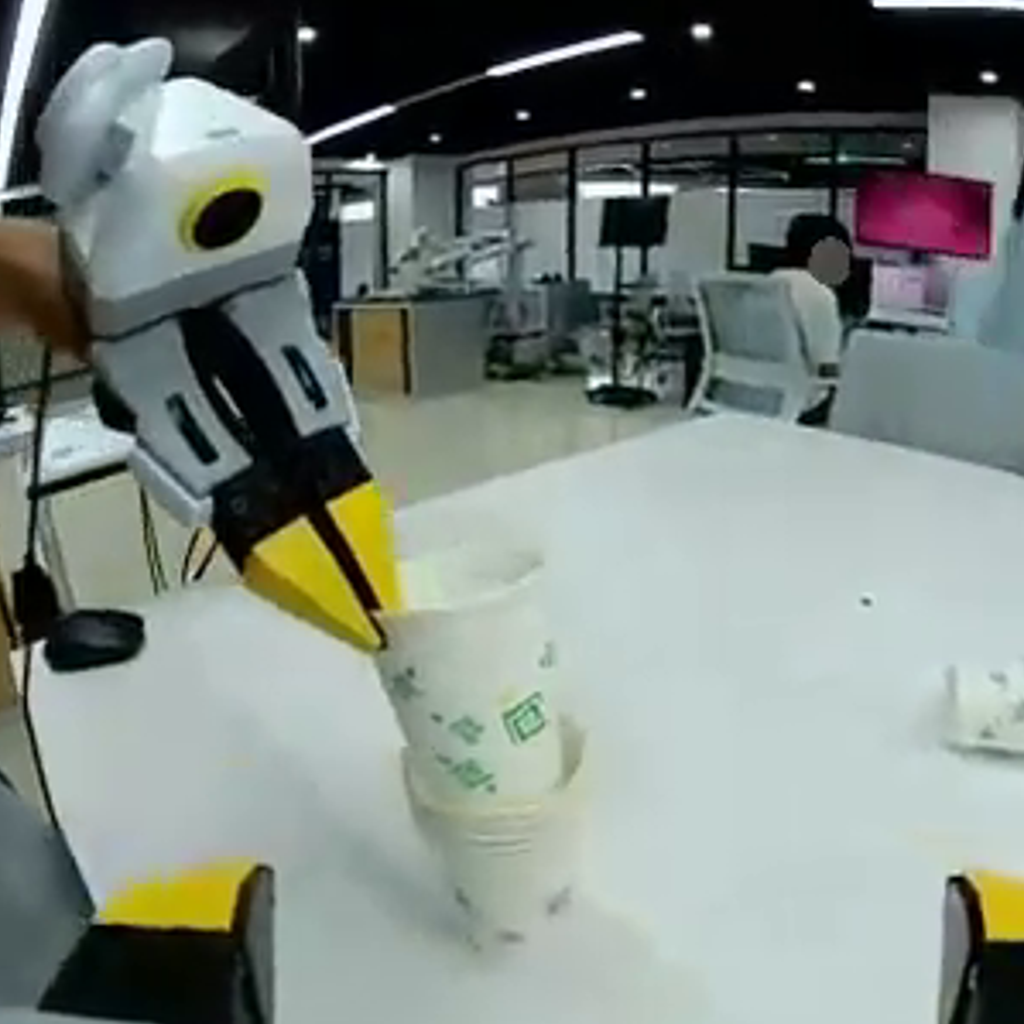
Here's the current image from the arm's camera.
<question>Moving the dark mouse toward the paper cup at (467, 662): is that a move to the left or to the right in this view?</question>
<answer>right</answer>
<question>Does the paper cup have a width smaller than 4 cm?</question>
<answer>no</answer>
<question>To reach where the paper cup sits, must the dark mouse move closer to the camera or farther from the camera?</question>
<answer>closer</answer>
